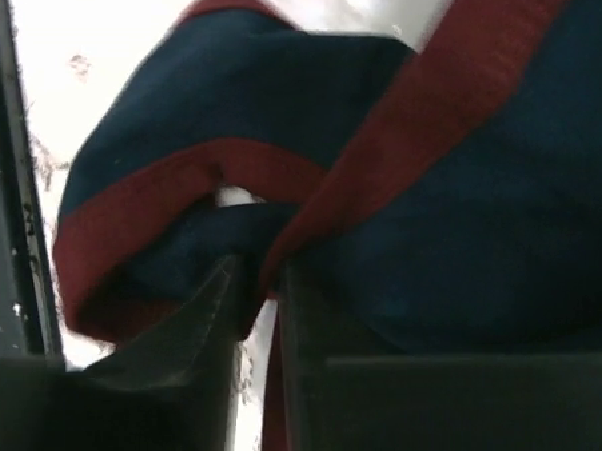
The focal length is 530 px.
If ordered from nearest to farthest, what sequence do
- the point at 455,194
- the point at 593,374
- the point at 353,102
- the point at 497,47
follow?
the point at 593,374
the point at 497,47
the point at 455,194
the point at 353,102

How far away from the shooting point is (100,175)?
0.463 feet

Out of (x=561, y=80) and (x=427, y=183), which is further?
(x=427, y=183)

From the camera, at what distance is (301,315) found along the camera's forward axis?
0.325 ft

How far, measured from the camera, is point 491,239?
11.3cm

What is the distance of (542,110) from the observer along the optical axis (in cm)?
9.5

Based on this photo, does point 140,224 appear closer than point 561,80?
No

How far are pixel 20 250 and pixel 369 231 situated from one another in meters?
0.12

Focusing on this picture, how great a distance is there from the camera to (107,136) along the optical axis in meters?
0.14

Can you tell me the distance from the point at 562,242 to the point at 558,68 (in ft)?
0.12

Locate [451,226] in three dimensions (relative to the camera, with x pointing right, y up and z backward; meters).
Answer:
(0.032, 0.000, -0.114)

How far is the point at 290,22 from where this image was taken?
0.482ft

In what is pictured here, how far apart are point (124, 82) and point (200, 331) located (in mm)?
95

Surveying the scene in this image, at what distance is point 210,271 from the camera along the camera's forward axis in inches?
5.61

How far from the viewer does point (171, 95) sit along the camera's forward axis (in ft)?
0.44

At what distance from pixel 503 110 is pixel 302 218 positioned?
0.166 feet

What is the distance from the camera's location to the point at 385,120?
0.11m

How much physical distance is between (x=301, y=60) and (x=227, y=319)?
6.8cm

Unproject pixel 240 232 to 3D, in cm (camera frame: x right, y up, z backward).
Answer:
(-1.6, -0.2, -14.1)

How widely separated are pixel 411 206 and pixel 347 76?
0.04m

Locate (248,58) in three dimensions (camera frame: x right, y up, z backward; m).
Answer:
(-0.013, 0.043, -0.131)

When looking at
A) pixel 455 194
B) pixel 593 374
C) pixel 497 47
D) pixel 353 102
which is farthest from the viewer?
pixel 353 102

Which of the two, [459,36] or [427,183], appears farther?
[427,183]
